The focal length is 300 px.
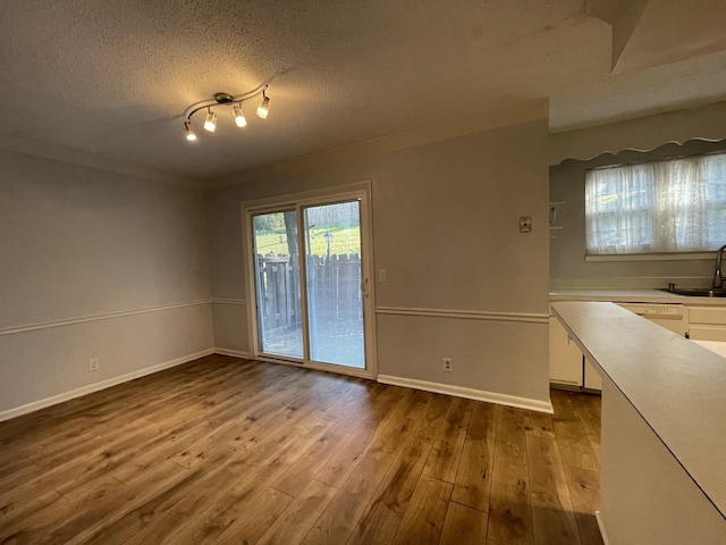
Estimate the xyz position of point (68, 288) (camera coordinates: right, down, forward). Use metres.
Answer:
(-2.90, 0.16, 2.95)

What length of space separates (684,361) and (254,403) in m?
2.83

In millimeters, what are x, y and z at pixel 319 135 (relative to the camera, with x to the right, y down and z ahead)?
(-406, -1272, 2787)

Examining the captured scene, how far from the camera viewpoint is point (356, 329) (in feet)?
10.8

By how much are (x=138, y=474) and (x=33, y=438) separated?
46.1 inches

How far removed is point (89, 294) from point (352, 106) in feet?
10.6

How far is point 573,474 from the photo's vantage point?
175 centimetres

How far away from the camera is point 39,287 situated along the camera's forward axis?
2.77 metres

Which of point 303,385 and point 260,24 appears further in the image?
point 303,385

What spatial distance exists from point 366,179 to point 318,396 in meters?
2.17

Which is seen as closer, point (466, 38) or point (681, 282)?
point (466, 38)

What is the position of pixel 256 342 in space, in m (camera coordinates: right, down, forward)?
(-1.41, 0.93, 3.99)

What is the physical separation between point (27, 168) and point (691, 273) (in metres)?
6.15

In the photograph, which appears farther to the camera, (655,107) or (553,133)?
(553,133)

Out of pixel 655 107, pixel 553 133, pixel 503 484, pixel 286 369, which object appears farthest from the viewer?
pixel 286 369

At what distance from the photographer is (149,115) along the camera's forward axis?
7.41ft

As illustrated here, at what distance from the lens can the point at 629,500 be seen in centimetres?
103

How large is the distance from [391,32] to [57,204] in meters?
3.42

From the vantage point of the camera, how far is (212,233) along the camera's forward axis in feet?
13.7

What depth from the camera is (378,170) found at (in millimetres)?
2980

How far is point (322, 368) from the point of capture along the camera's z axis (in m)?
3.50

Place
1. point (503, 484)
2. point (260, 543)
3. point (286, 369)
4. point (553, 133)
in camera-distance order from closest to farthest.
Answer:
point (260, 543)
point (503, 484)
point (553, 133)
point (286, 369)

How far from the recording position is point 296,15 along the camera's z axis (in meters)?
1.37
